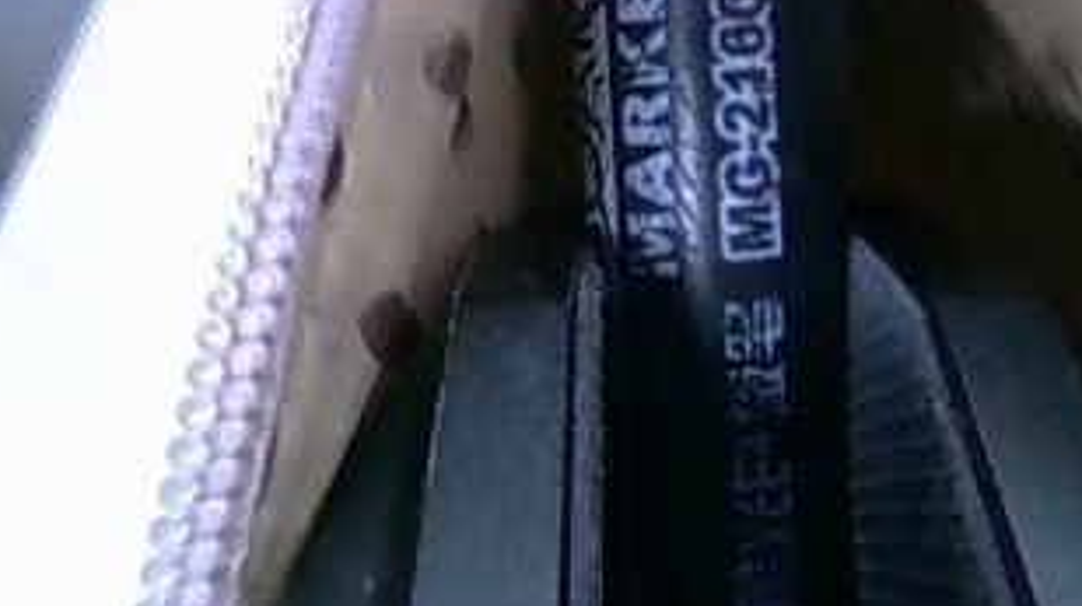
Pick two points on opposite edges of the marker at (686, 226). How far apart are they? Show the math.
Actual span ~ 1.6 cm
Opposite edges: (588, 228), (847, 225)
Span in pixels = sqrt((847 - 588)**2 + (228 - 225)**2) = 259 px
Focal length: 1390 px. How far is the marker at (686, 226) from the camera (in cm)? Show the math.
Distance = focal length * actual span / span in pixels = 1390 * 1.6 / 259 = 8.6 cm
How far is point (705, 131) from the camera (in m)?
0.082
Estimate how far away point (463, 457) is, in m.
0.065
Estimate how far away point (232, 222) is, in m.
0.070
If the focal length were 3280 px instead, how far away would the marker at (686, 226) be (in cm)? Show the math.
Distance = focal length * actual span / span in pixels = 3280 * 1.6 / 259 = 20.3 cm
